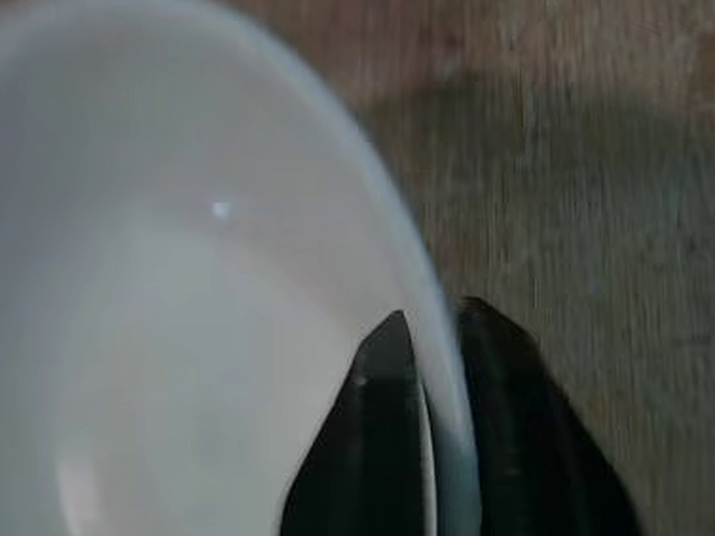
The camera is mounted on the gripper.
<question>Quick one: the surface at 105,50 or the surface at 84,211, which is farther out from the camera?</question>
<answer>The surface at 84,211</answer>
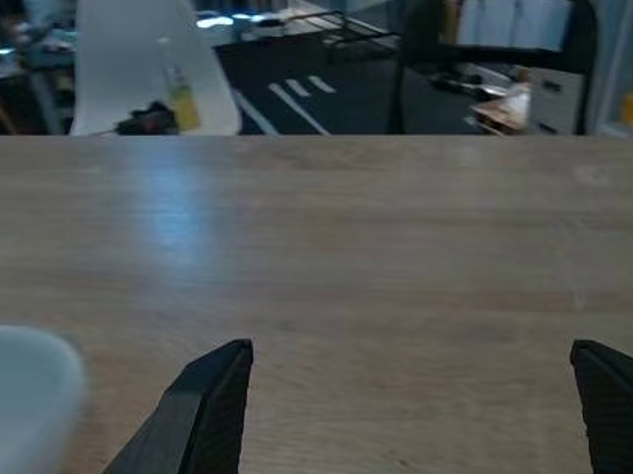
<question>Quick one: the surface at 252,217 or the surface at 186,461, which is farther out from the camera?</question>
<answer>The surface at 252,217</answer>
